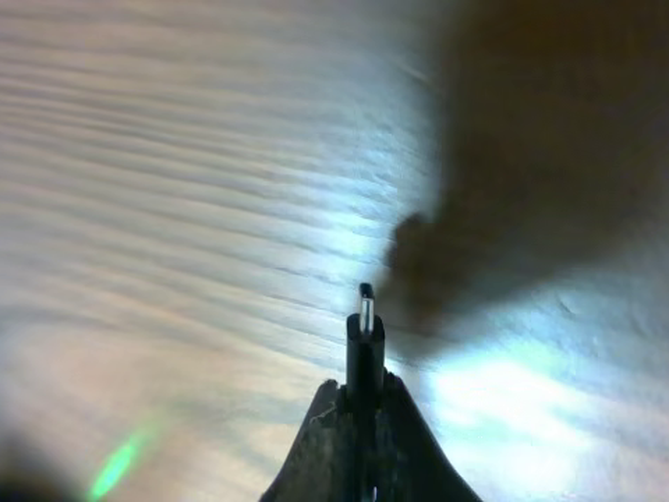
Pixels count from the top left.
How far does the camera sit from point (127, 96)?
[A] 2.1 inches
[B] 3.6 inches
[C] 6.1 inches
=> [B]
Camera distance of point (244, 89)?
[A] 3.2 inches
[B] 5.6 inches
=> [A]
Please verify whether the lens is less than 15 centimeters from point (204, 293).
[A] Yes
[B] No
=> [A]
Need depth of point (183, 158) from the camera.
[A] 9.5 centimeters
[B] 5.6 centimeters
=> [A]
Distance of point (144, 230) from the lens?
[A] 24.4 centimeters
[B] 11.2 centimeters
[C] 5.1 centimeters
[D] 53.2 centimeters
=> [B]
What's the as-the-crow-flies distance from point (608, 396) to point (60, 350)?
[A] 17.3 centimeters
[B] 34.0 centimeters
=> [A]
